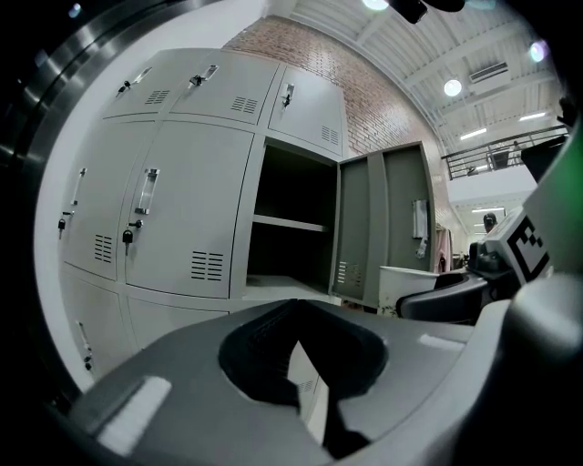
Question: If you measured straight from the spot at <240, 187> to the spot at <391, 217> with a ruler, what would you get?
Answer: About 367 mm.

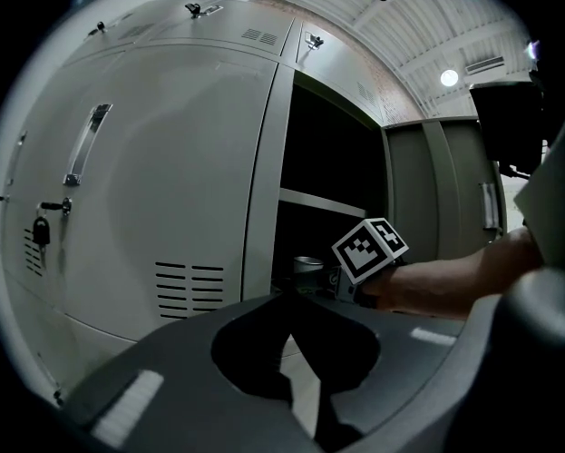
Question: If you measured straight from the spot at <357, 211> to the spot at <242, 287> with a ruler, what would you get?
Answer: About 267 mm.

